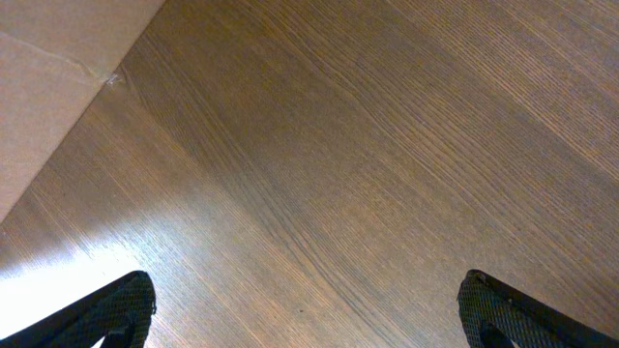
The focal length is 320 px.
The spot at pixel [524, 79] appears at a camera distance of 30.8 cm.
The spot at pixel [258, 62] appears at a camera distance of 36.5 cm.
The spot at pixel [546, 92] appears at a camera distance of 30.4 cm.
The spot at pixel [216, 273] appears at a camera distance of 37.5 cm.
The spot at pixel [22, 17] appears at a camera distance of 30.0 cm.
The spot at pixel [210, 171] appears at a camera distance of 37.7 cm.
